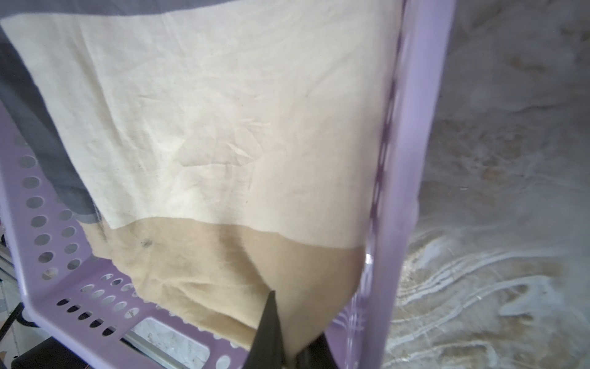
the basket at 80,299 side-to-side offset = 16.9 centimeters to the left
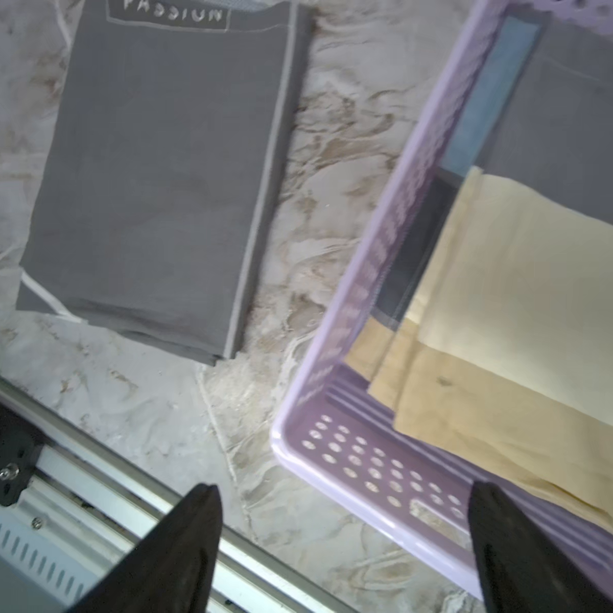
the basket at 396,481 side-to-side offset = 3.0 centimeters to the right
